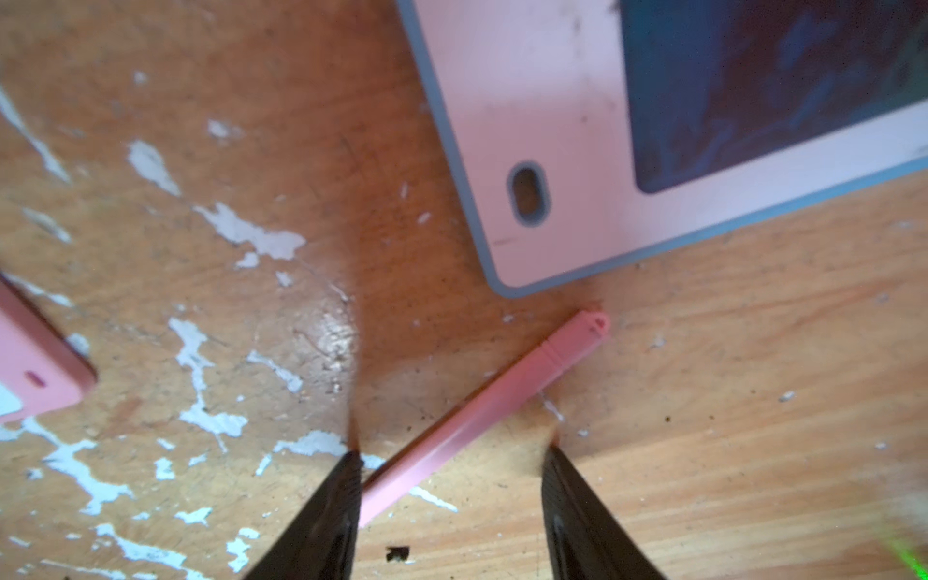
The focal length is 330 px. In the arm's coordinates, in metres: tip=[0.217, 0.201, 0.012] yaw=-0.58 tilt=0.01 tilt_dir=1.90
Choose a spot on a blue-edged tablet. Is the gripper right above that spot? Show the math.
Blue-edged tablet: at (553, 126)
Where the gripper would land: (457, 468)
Offset right in the picture ≈ 0.015 m
Offset up in the picture ≈ 0.086 m
Picture right, in the arm's axes = (cos(yaw), sin(yaw)) = (cos(-0.58), sin(-0.58)) = (0.836, -0.548)
Picture up, in the arm's axes = (-sin(yaw), cos(yaw)) = (0.548, 0.836)
Move = offset right × picture right + offset up × picture up = 0.015 × (0.836, -0.548) + 0.086 × (0.548, 0.836) = (0.060, 0.064) m
Target = tip + move = (0.217, 0.201) + (0.060, 0.064) = (0.277, 0.265) m
Length of the move = √(0.060² + 0.064²) = 0.088 m
Lined up (within 0.02 m)? 0.088 ≥ 0.02, so no
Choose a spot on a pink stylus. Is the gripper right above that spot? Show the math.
Pink stylus: at (482, 412)
Where the gripper would land: (457, 468)
Offset right in the picture ≈ 0.007 m
Offset up in the picture ≈ 0.022 m
Picture right, in the arm's axes = (cos(yaw), sin(yaw)) = (cos(-0.58), sin(-0.58)) = (0.836, -0.548)
Picture up, in the arm's axes = (-sin(yaw), cos(yaw)) = (0.548, 0.836)
Move = offset right × picture right + offset up × picture up = 0.007 × (0.836, -0.548) + 0.022 × (0.548, 0.836) = (0.018, 0.015) m
Target = tip + move = (0.217, 0.201) + (0.018, 0.015) = (0.235, 0.216) m
Length of the move = √(0.018² + 0.015²) = 0.023 m
Lined up (within 0.02 m)? 0.023 ≥ 0.02, so no
